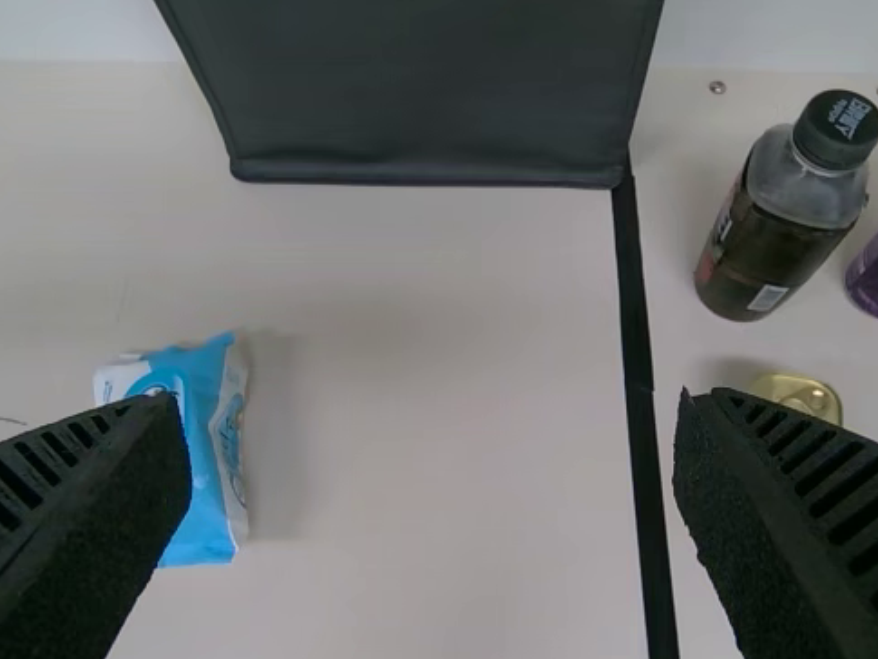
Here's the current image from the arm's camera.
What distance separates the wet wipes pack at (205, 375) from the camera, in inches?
16.7 inches
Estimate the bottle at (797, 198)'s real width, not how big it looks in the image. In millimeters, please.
66 millimeters
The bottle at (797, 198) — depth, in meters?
0.385 meters
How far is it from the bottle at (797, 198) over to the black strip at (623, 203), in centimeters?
17.1 centimeters
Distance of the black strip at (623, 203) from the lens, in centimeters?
54.0 centimeters
